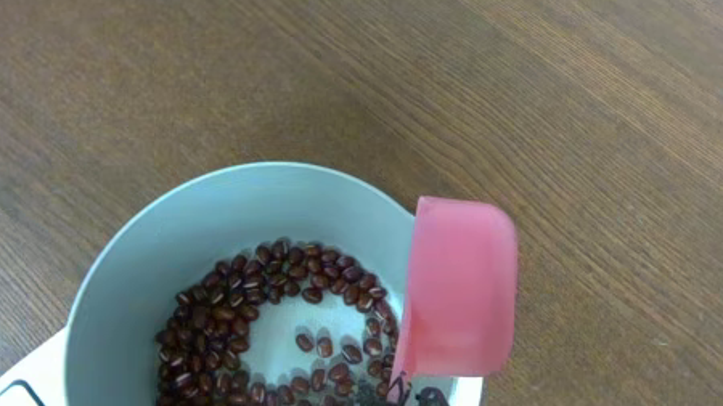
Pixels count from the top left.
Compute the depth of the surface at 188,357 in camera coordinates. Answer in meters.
0.19
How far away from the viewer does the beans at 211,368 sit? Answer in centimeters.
19
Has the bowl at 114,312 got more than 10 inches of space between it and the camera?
No.
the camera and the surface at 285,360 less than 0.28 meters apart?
Yes.
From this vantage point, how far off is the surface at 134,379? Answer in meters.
0.18
